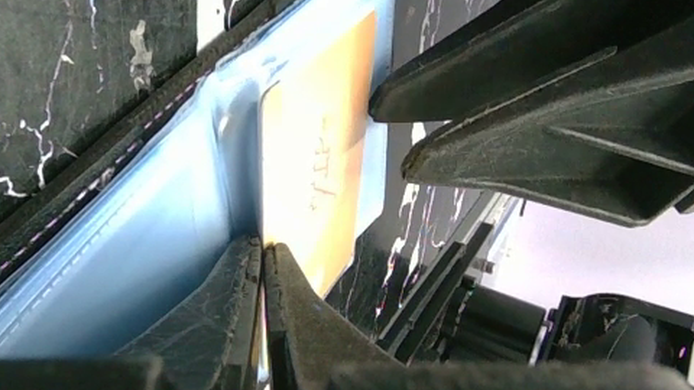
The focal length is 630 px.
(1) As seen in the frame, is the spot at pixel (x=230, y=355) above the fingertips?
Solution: no
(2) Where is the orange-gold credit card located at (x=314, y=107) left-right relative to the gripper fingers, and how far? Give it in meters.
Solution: 0.013 m right
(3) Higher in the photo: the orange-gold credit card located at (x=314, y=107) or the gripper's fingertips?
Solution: the orange-gold credit card located at (x=314, y=107)
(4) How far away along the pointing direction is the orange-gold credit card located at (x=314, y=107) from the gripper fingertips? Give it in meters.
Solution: 0.026 m
